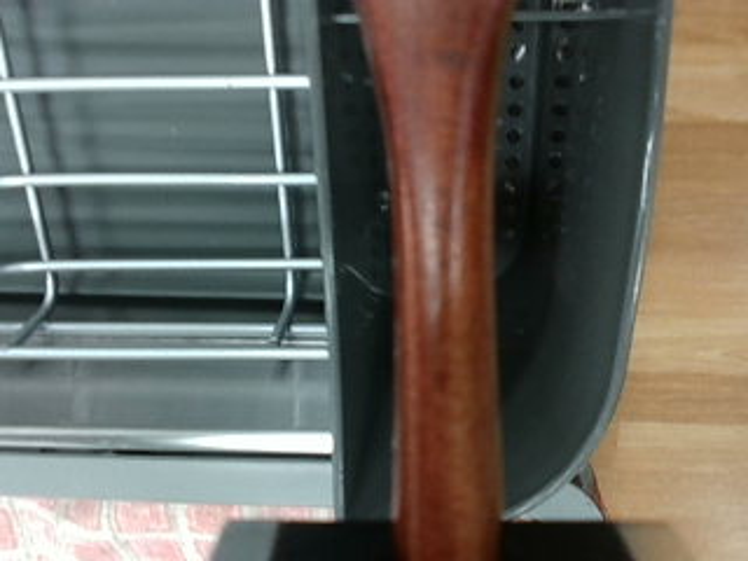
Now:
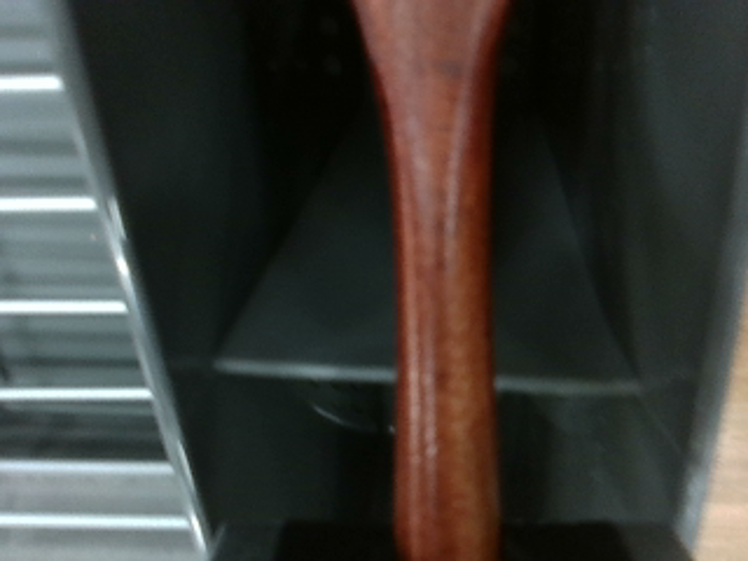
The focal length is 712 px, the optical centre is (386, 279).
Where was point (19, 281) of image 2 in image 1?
[105, 171]
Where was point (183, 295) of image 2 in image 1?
on the gripper
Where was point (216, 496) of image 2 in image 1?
[329, 112]
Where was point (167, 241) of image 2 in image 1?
on the gripper
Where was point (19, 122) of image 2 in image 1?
[123, 22]
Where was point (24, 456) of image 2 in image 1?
[98, 323]
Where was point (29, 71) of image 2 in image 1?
out of view
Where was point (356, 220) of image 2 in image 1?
out of view
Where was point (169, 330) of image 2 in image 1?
on the gripper
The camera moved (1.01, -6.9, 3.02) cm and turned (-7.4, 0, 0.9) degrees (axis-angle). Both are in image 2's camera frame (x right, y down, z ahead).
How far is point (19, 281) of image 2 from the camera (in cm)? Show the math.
Same point in image 1: (105, 171)
Lens distortion: small
With the camera's turn undone = (105, 171) rotated by (7.4, 0, -0.9) degrees = (95, 79)
Shift in y = 79 − 281 = -202 px
Pixels from centre = 79 − 279 = -200 px
Depth = (focal length × move down − pixels from centre × move ahead) / shift = (712 × (-6.9) − (-200) × 3.02) / (-202) = (-4912.8 − (-604)) / (-202) = -4308.8 / (-202) = 21.3 cm
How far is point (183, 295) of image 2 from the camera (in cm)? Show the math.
Same point in image 1: it moves with the camera, so can't triangulate
Depth by eye ≈ 7.4 cm
